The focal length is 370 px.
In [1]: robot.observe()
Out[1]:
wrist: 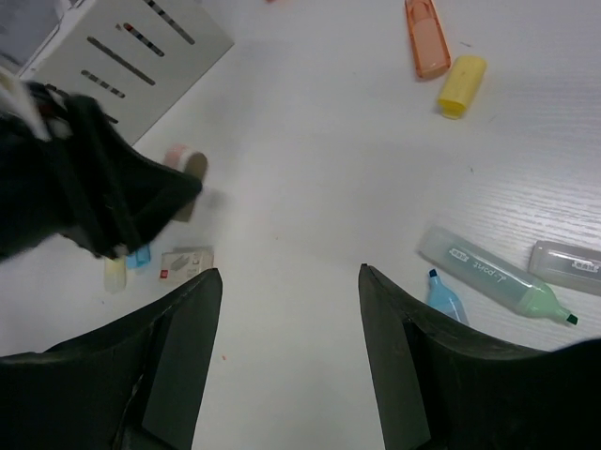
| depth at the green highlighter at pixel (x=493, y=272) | 9.5in |
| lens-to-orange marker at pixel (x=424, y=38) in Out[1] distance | 11.8in |
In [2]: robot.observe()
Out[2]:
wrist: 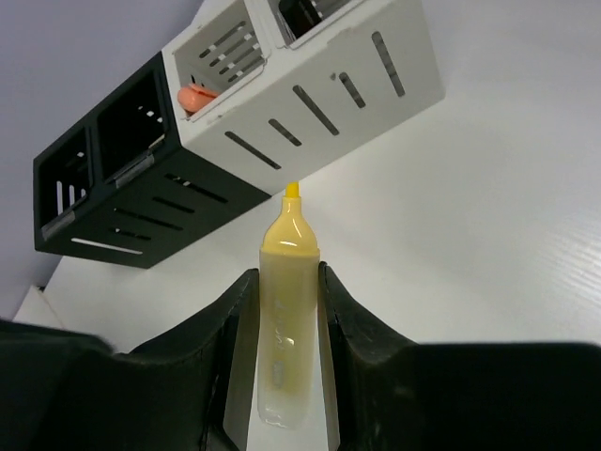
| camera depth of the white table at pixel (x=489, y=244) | 11.0in |
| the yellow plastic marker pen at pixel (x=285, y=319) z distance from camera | 5.5in |
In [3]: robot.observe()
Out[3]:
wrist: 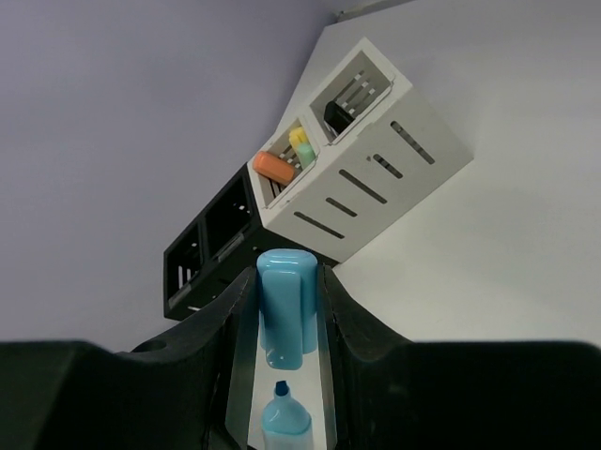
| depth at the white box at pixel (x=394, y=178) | 14.6in |
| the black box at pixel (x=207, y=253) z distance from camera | 16.9in |
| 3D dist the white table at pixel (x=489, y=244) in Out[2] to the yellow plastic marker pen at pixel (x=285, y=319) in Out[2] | 8.0in |
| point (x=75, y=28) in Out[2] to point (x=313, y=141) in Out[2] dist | 14.2in |
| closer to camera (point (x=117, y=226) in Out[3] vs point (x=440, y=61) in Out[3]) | point (x=440, y=61) in Out[3] |
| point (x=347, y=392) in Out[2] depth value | 2.0in |
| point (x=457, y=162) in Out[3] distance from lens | 14.9in |
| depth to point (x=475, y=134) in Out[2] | 12.0in |
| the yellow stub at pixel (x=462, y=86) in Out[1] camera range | 10.8in |
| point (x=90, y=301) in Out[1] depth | 16.5in |
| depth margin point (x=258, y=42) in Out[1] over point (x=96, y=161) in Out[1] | 7.6in |
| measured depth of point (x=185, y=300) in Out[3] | 17.2in |
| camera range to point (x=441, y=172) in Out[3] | 15.0in |
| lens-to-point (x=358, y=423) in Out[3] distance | 2.3in |
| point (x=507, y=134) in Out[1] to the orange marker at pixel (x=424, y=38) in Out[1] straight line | 4.1in |
